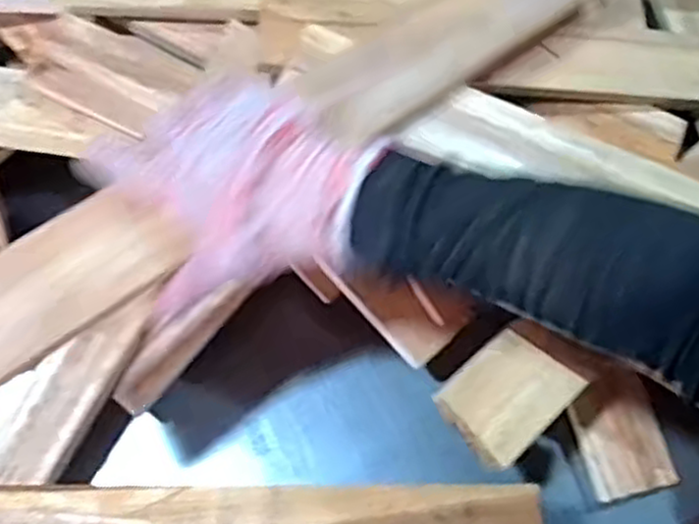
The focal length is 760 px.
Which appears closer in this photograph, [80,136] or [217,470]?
[80,136]

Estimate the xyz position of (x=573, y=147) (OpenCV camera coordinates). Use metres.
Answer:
(0.151, -0.077, 0.513)

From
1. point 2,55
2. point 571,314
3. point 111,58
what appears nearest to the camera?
point 571,314

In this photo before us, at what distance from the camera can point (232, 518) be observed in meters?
0.43

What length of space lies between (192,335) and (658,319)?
1.221ft

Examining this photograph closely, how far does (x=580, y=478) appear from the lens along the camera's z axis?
1.957ft

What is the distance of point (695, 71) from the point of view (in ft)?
2.02

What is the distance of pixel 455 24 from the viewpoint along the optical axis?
1.665 feet

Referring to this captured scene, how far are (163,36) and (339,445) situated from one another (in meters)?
0.34

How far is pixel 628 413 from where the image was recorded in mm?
591

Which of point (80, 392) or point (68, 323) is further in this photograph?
point (80, 392)

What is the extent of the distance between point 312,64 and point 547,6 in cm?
18.4

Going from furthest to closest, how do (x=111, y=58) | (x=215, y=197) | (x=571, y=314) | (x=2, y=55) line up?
(x=2, y=55)
(x=111, y=58)
(x=215, y=197)
(x=571, y=314)

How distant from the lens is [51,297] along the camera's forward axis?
39.8cm

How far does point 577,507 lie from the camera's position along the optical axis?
59.1 cm

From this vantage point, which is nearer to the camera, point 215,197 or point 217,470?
point 215,197

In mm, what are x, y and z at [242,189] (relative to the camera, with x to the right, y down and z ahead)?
(-55, -37, 385)

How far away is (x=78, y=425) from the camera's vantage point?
0.55 metres

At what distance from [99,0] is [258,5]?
0.391 ft

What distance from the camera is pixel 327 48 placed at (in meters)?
0.49

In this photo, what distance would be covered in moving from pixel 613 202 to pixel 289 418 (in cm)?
35.7

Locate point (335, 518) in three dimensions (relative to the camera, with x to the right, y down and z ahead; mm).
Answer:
(-8, 143, 434)

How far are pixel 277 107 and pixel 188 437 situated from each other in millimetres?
320
